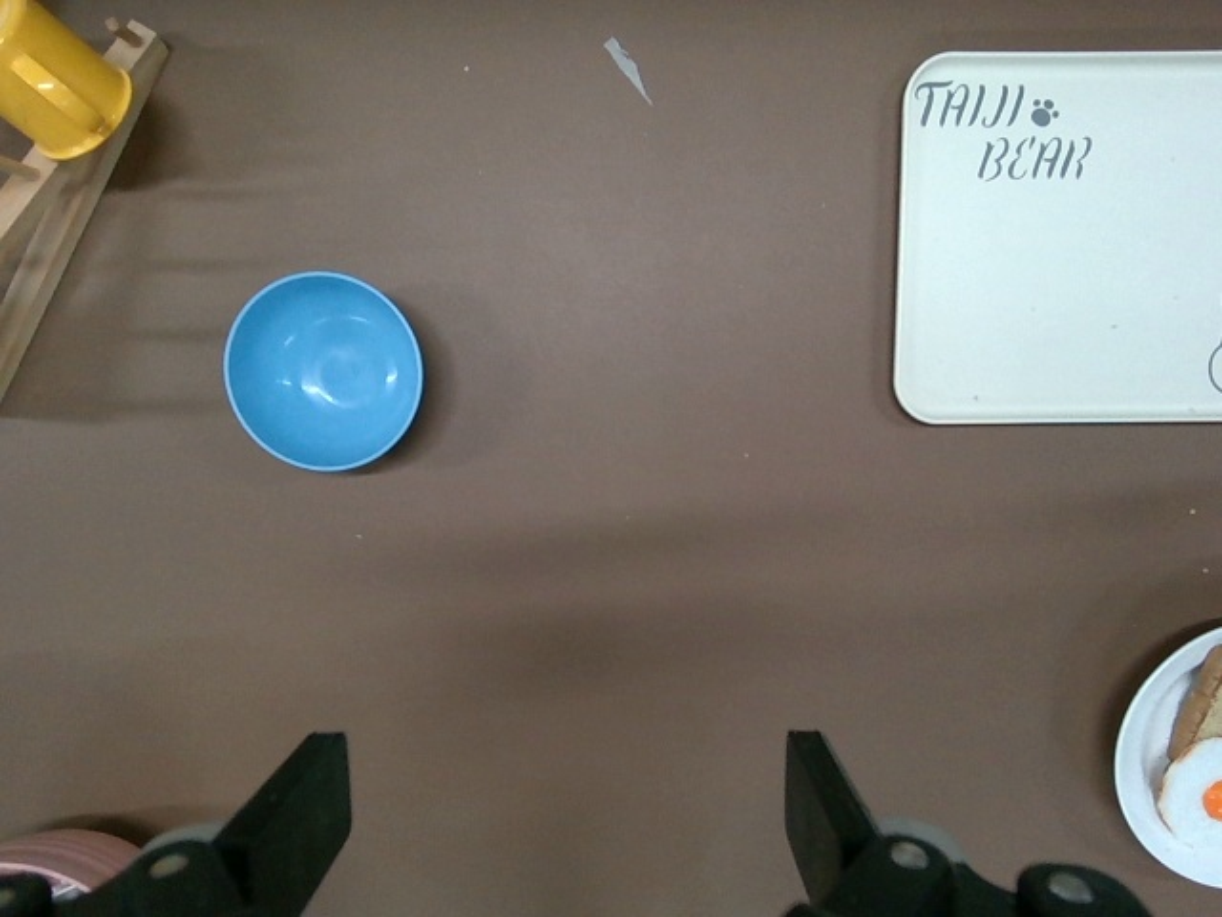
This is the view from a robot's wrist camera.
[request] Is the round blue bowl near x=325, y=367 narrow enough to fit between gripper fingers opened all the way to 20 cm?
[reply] Yes.
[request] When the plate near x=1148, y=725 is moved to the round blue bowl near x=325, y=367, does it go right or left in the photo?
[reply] left
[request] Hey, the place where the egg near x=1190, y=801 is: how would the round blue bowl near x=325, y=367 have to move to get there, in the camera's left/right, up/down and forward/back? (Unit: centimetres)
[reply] 66 right, 33 down, 4 forward
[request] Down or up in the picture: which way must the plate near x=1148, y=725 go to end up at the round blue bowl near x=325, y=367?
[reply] up
